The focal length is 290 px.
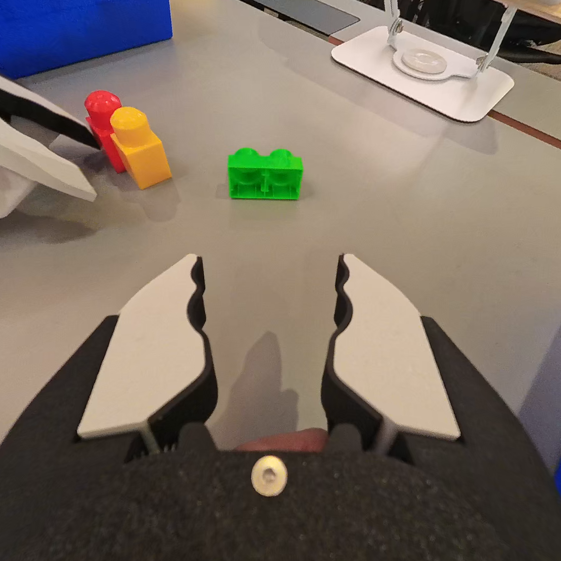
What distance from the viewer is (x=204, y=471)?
5.0 centimetres

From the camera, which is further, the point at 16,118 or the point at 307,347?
the point at 16,118

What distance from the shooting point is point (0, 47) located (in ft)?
0.960

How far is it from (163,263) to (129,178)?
0.339 ft

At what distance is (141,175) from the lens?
0.802 feet

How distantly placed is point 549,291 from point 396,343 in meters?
0.248

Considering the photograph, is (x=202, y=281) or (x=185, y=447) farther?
(x=202, y=281)

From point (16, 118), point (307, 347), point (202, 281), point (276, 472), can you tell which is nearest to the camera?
point (276, 472)

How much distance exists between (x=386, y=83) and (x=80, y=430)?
1.534 feet

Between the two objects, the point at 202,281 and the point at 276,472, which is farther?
the point at 202,281

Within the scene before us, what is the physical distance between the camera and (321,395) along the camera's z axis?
83mm

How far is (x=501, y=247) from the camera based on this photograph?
263mm

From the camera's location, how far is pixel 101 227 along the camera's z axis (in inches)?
9.19

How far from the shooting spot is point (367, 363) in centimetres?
7.5

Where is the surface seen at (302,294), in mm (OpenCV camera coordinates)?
(17, 11, 221)

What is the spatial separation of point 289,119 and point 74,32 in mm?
269

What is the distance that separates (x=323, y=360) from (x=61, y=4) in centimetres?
45.1

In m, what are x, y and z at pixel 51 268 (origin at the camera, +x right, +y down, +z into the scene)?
(-0.172, -0.009, 0.211)

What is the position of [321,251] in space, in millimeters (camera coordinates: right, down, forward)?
(34, -24, 242)

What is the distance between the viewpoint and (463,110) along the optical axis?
36.3 cm

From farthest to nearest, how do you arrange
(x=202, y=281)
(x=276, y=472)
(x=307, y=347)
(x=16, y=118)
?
(x=16, y=118) → (x=307, y=347) → (x=202, y=281) → (x=276, y=472)

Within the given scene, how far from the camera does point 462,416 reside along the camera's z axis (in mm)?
64

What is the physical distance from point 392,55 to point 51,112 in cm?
44.6
